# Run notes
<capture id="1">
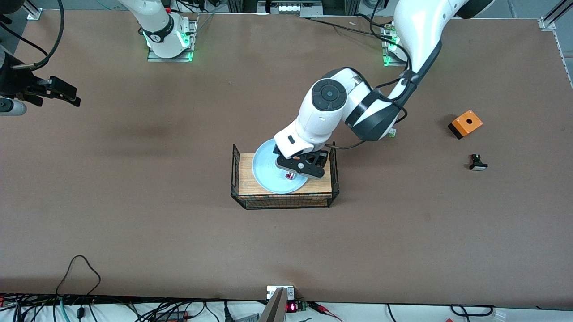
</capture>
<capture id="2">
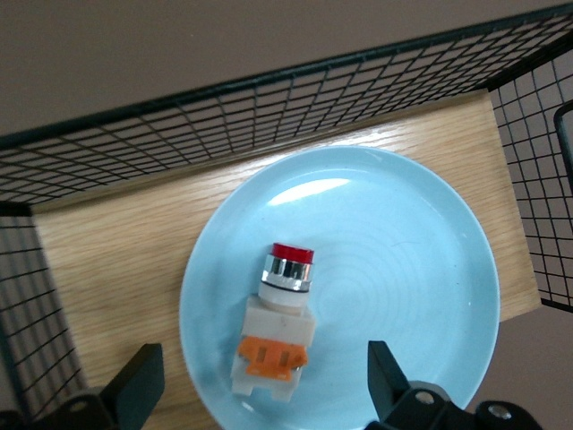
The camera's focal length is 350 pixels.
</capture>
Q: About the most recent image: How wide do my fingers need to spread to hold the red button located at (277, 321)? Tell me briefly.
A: The red button located at (277, 321) is roughly 39 millimeters across.
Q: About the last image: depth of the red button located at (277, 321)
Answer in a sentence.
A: The distance between the camera and the red button located at (277, 321) comes out to 188 millimeters.
